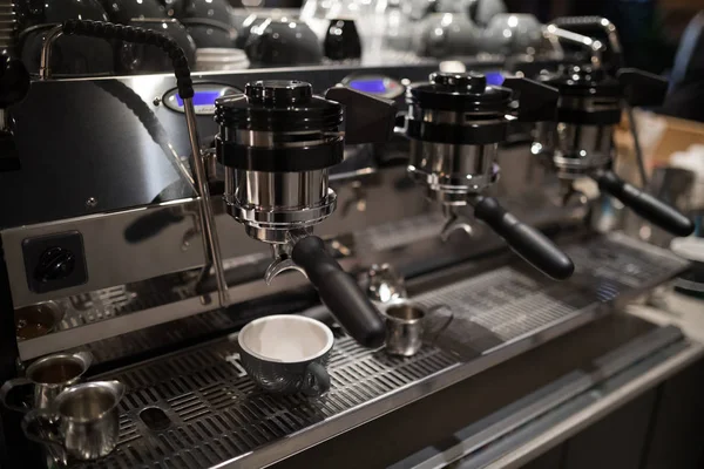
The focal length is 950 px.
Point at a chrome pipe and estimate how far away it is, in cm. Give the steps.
Position in the image: (198, 170)
Edge pixels: (60, 25), (229, 301)
Size in pixels = sqrt((229 - 60)**2 + (301 - 25)**2) = 324 px
Physical size ~ 31.7 cm
Distance = focal length * physical size / size in pixels = 950 * 31.7 / 324 = 92.9 cm
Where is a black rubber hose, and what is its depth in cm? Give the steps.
Position in the image: (139, 39)
Edge pixels: (68, 20), (189, 69)
Size in pixels = sqrt((189 - 68)**2 + (69 - 20)**2) = 131 px
Physical size ~ 11.7 cm
Distance = focal length * physical size / size in pixels = 950 * 11.7 / 131 = 84.8 cm
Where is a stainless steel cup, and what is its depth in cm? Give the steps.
Position in the image: (79, 420)
Edge pixels: (29, 439), (123, 394)
Size in pixels = sqrt((123 - 29)**2 + (439 - 394)**2) = 104 px
Physical size ~ 9.1 cm
Distance = focal length * physical size / size in pixels = 950 * 9.1 / 104 = 83.1 cm
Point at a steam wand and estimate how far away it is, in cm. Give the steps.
Position in the image: (187, 107)
Edge pixels: (105, 22), (229, 301)
Size in pixels = sqrt((229 - 105)**2 + (301 - 22)**2) = 305 px
Physical size ~ 27.8 cm
Distance = focal length * physical size / size in pixels = 950 * 27.8 / 305 = 86.6 cm
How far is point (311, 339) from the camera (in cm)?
99.4
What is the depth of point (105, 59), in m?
0.904
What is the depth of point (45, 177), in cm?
87.4
